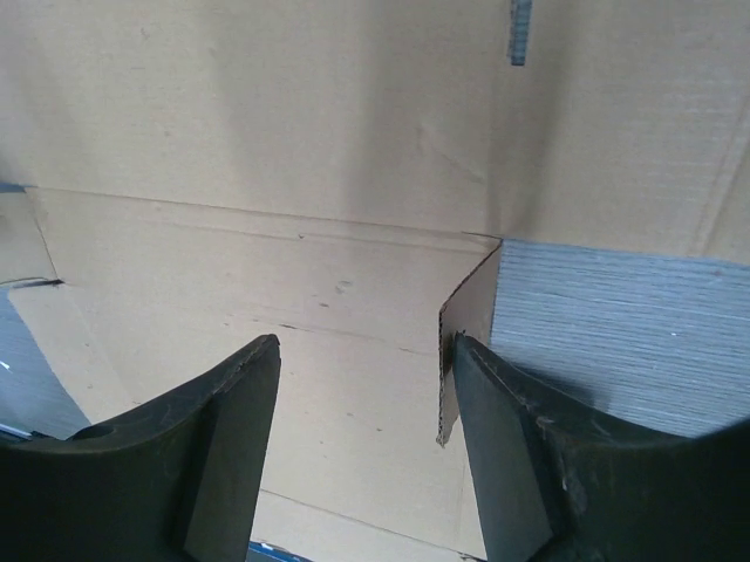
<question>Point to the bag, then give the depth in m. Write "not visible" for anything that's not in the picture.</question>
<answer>not visible</answer>
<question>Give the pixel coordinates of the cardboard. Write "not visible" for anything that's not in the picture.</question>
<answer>(x=294, y=176)</answer>
